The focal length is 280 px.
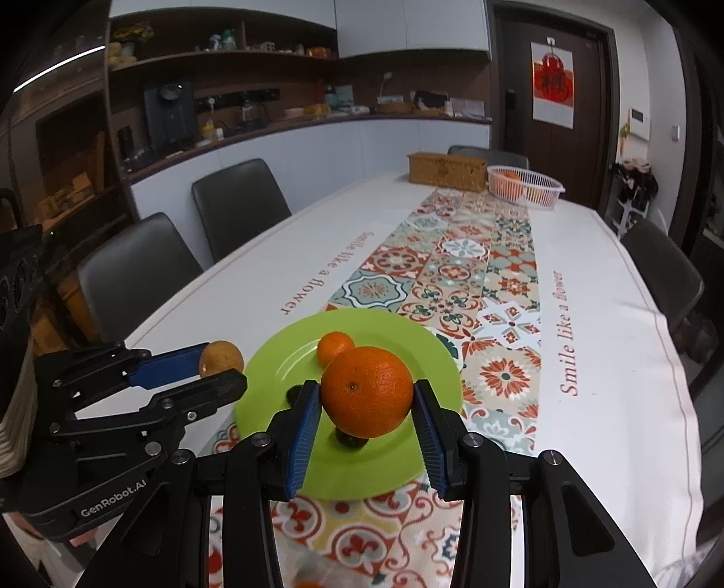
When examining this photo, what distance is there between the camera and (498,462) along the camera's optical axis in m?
0.063

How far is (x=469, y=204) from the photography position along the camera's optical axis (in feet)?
2.241

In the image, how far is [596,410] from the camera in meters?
0.210

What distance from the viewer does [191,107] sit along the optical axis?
874 mm

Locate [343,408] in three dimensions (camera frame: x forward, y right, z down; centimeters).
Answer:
(10.3, -0.9, 3.7)

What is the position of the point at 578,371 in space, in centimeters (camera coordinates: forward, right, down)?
(25.4, 25.0, 7.0)

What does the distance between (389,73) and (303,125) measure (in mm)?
967

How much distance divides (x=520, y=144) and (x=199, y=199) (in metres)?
2.095

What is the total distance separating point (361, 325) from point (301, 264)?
213mm

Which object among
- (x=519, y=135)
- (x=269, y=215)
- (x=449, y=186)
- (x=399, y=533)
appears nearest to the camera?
(x=399, y=533)

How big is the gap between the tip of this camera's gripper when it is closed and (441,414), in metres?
0.047

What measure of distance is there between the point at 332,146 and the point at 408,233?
1.236 meters

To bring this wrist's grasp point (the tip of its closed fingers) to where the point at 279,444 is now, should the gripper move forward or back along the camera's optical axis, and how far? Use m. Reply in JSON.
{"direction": "back", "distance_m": 0.054}

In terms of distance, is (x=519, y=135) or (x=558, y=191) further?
(x=519, y=135)

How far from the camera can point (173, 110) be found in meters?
0.802

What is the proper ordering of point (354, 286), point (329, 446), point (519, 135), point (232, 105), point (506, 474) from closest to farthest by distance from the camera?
1. point (506, 474)
2. point (329, 446)
3. point (354, 286)
4. point (232, 105)
5. point (519, 135)

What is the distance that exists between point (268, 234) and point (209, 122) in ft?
3.558

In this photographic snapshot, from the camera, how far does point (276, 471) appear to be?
0.217 feet

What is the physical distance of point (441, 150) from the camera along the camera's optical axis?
1.526m

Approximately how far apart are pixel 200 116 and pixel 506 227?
150.0 centimetres

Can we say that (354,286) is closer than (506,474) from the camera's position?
No

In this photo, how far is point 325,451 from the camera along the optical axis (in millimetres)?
215

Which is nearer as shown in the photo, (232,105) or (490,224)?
(490,224)

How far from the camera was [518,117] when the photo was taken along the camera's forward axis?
145.4 centimetres

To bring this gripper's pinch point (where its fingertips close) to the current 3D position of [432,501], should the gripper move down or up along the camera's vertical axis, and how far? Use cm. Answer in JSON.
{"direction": "down", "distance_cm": 11.4}

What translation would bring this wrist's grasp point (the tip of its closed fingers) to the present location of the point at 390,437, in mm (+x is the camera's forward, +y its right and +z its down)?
(94, 19, 72)

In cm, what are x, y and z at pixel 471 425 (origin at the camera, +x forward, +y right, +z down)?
(22.9, 9.6, 10.5)
